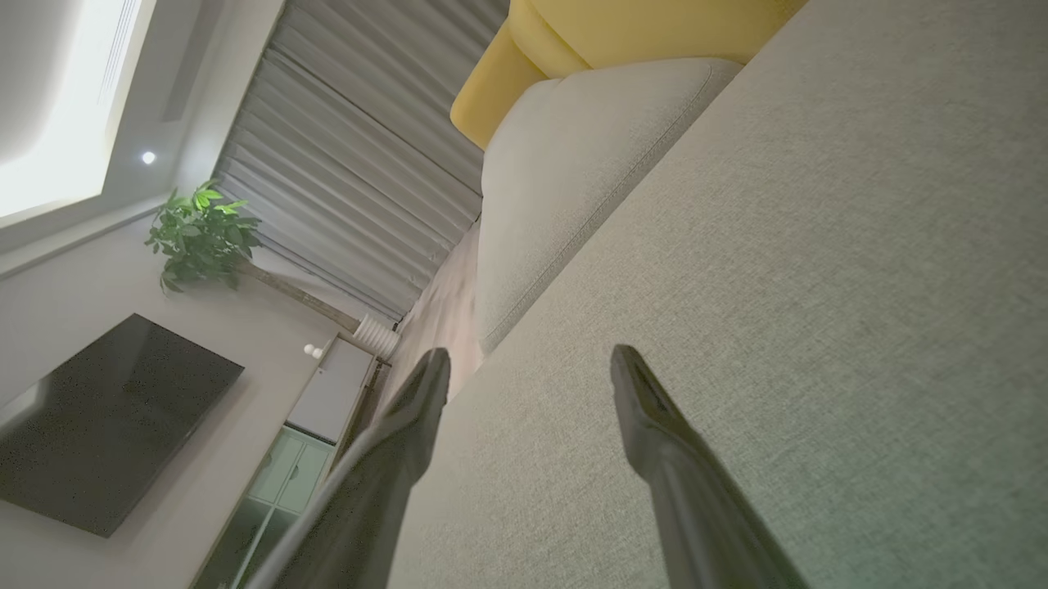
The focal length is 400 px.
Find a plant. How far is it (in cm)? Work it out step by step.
Pixel: (201, 237)
Endpoints: (173, 291), (226, 198)
Size in the image = √((226 − 173)² + (291 − 198)²) = 107 px
Real size ≈ 81.5 cm
Distance from the camera = focal length × real size / size in the image = 400 × 81.5 / 107 = 304.7 cm
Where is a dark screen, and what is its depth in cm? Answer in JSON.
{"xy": [106, 425], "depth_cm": 195.6}
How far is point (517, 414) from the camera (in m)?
0.31
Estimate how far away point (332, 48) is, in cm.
306.9
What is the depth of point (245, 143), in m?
3.34
